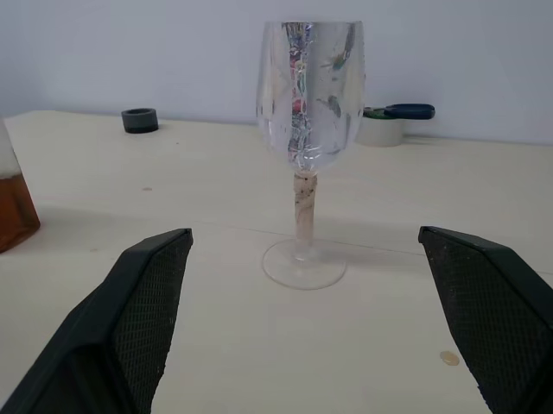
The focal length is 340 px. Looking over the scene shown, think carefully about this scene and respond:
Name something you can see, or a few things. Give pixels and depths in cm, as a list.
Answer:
- bowl (311,90): 20.1 cm

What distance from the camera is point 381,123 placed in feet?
1.667

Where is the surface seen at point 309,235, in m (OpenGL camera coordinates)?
(0.031, -0.022, -0.271)

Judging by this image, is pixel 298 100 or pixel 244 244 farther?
pixel 244 244

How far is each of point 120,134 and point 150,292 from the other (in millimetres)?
625

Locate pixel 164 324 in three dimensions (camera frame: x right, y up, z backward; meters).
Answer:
(-0.024, -0.027, -0.078)

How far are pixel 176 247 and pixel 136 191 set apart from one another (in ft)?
1.116

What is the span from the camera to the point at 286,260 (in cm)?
27.8

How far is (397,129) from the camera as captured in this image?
0.520m

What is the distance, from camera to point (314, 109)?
0.674ft

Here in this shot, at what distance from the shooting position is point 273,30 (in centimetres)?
19.2

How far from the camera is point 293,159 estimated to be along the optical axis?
22.1 cm

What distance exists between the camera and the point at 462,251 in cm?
8.2

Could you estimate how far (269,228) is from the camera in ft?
1.057

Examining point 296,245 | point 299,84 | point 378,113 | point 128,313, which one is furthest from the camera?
point 378,113

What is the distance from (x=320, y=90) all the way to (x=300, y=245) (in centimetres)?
12.7

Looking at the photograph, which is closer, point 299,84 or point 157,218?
point 299,84

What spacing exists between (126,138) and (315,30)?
0.496m
